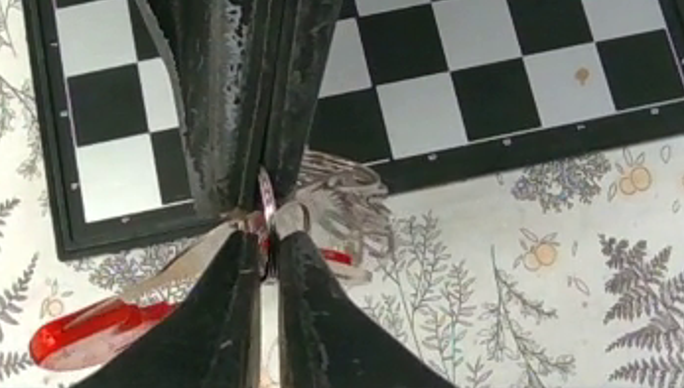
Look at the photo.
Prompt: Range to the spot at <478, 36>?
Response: about 16.1 in

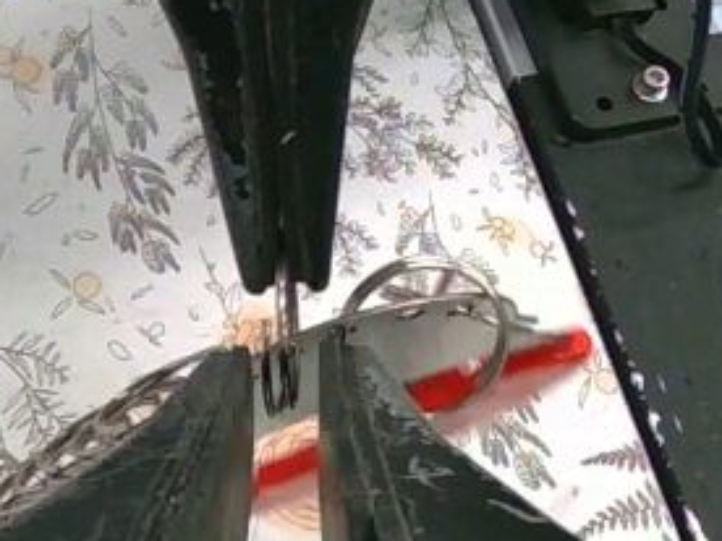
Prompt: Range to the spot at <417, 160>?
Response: about 16.3 in

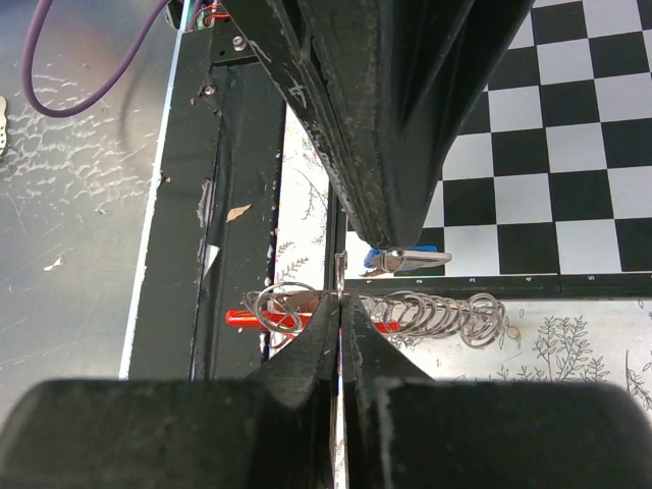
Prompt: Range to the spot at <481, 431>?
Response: about 1.2 in

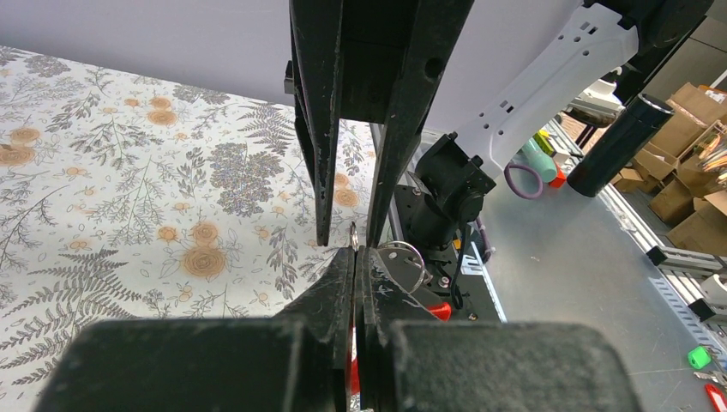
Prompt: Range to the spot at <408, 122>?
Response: about 5.9 in

